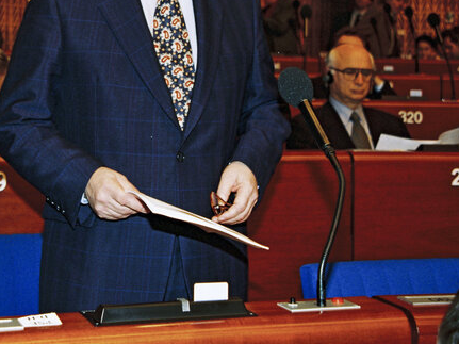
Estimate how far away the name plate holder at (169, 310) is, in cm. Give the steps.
Edge pixels: (84, 317), (246, 307)
Physical span ≈ 26.3 cm
Span in the image = sqrt((246 - 84)^2 + (317 - 307)^2) = 162 px
Focal length ≈ 790 px
Depth = focal length * physical span / span in the image = 790 * 26.3 / 162 = 128.3 cm
